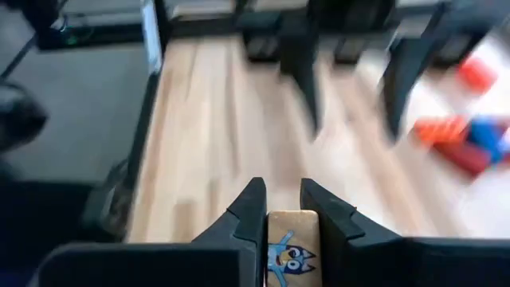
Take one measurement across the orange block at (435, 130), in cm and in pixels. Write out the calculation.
Real span ≈ 7.8 cm
Edge pixels: (414, 132), (467, 129)
Span in the image = sqrt((467 - 414)^2 + (132 - 129)^2) = 53 px
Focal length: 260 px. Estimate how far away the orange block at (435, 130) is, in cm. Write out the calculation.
Distance = focal length * real span / span in the image = 260 * 7.8 / 53 = 38.3 cm
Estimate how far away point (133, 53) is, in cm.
56.2
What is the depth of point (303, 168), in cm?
36.8
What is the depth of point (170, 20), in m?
0.601
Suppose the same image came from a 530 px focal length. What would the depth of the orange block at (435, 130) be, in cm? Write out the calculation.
Distance = focal length * real span / span in the image = 530 * 7.8 / 53 = 78.0 cm
